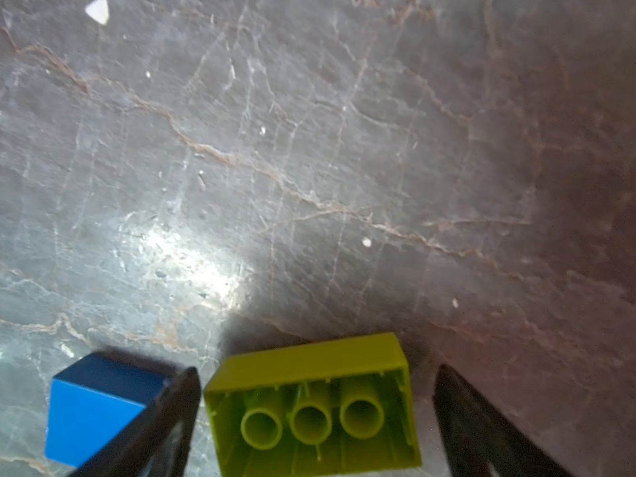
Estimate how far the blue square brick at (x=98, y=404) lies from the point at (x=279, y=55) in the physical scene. Roughly 13.4 cm.
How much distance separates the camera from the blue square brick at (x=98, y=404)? Estimated at 9.7 cm.
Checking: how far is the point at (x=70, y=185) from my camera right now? I'd estimate 10.3 cm.
